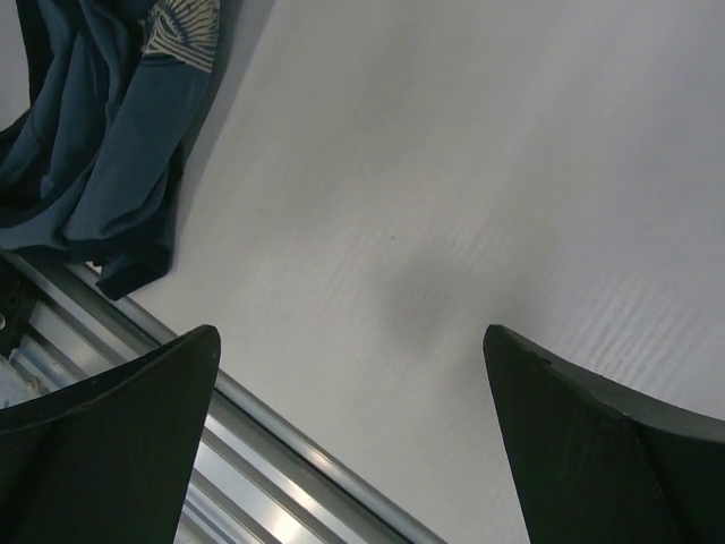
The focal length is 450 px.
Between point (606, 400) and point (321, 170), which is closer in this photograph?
point (606, 400)

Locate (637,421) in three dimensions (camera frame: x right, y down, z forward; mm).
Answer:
(47, 25, 75)

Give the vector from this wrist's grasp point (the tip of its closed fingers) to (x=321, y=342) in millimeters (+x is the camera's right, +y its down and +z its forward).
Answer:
(-19, 17, 99)

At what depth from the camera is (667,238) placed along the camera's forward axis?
0.627ft

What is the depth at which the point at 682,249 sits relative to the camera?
0.621 feet

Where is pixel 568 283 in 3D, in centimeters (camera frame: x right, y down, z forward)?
(9.5, 0.4, 20.5)

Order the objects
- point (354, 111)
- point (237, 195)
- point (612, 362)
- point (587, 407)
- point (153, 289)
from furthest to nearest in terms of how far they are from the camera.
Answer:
point (153, 289) → point (237, 195) → point (354, 111) → point (612, 362) → point (587, 407)

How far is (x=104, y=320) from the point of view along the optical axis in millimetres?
300

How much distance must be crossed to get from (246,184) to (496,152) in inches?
5.48

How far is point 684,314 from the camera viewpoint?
0.191 metres

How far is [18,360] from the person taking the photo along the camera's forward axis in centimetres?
32.9

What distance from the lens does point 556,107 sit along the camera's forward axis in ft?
0.663

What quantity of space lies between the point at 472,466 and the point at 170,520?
15.8 cm

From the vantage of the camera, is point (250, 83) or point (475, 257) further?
point (250, 83)

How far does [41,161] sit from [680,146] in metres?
0.381

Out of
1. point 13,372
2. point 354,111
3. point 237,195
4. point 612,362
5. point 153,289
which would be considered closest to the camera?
point 612,362

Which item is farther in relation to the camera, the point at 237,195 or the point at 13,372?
the point at 13,372

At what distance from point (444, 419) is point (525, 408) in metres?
0.119

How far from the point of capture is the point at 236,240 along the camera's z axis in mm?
262

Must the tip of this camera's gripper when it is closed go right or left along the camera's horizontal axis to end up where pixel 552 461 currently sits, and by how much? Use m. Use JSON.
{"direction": "right", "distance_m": 0.047}

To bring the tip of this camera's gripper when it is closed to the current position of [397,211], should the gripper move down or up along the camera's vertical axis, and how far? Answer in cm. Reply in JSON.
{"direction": "up", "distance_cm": 5.3}

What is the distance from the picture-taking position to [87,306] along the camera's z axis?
0.305 metres

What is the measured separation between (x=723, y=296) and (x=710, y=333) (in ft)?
0.055

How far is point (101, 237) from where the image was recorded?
0.863 ft

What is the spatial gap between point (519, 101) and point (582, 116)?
0.095 feet

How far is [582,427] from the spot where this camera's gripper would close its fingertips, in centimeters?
7.9

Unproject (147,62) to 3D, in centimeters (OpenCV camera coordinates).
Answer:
(-11.5, -11.4, 23.6)
